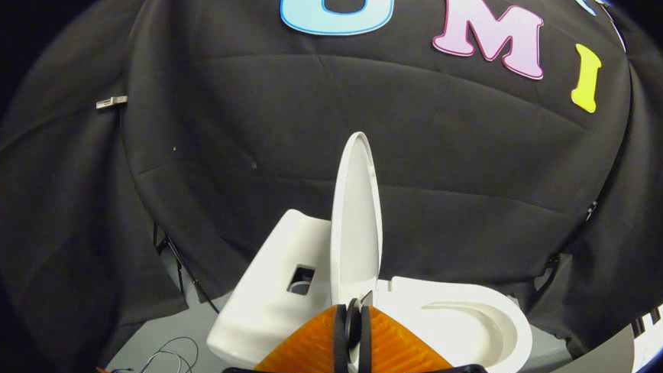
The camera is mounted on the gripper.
Camera-wise, point (x=420, y=251) or point (x=193, y=114), which is closer?
(a) point (x=420, y=251)
(b) point (x=193, y=114)
Answer: b
What's the camera's distance to point (x=444, y=61)?
(a) 24 cm
(b) 52 cm
Answer: b
How far do you reckon point (x=193, y=114) is from point (x=178, y=194)?
(a) 292 cm
(b) 64 cm
(c) 137 cm
(d) 30 cm
Answer: d
what is distance between point (x=444, y=61) and point (x=420, y=251)
(a) 98 cm
(b) 69 cm
(c) 49 cm
Answer: b
Where along the depth axis is point (x=178, y=194), counting from the camera?
(a) 138 cm
(b) 72 cm
(c) 20 cm
(d) 38 cm
Answer: b
Find the distance between point (x=415, y=225) and point (x=260, y=275).
(a) 102 cm
(b) 55 cm
Answer: b
Camera distance of point (x=241, y=181)?
(a) 103 cm
(b) 72 cm
Answer: b
